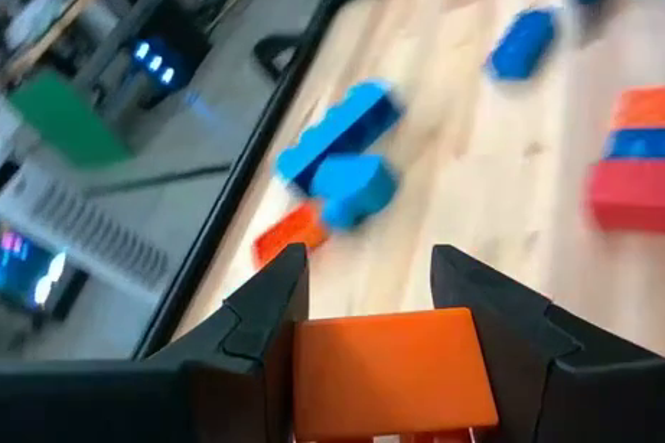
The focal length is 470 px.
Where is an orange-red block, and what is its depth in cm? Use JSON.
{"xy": [300, 227], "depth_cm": 39.4}
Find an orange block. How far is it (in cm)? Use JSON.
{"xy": [390, 377], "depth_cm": 7.6}
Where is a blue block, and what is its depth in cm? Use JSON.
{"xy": [358, 119], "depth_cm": 42.8}
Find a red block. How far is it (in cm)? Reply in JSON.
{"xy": [649, 195], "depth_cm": 24.1}
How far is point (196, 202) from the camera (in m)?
2.336
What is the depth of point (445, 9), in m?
0.518
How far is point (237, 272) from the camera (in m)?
0.440
